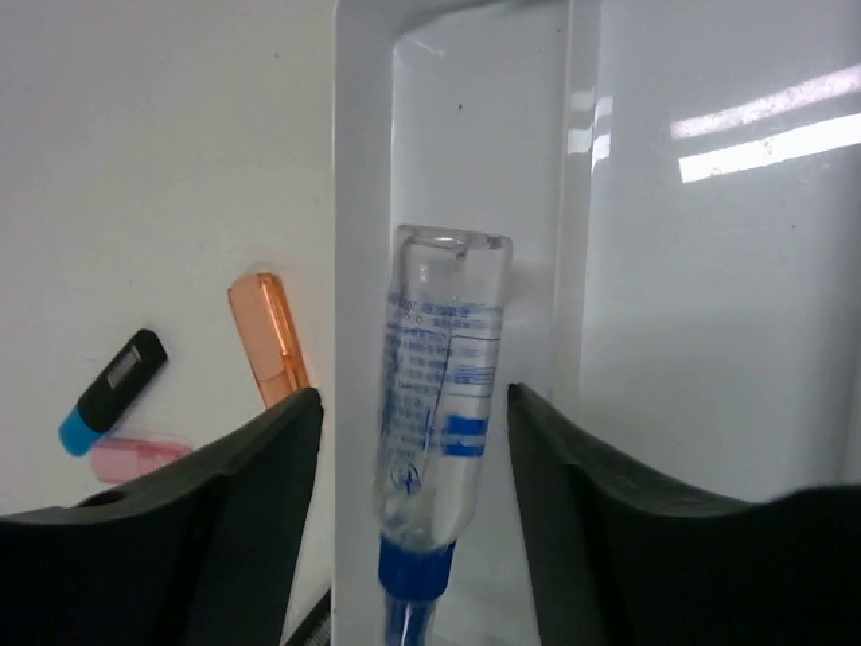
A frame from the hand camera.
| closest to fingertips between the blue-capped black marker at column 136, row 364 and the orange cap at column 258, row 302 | the orange cap |
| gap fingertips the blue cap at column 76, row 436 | 275 mm |
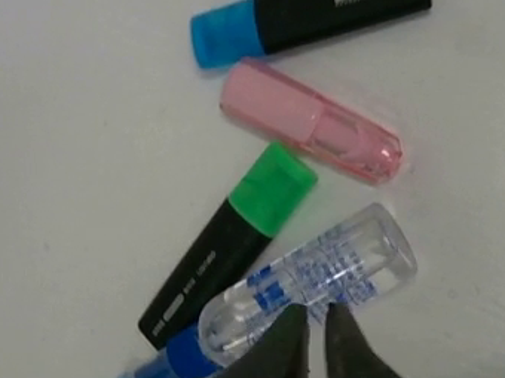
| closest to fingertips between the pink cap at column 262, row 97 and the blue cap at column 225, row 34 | the pink cap |
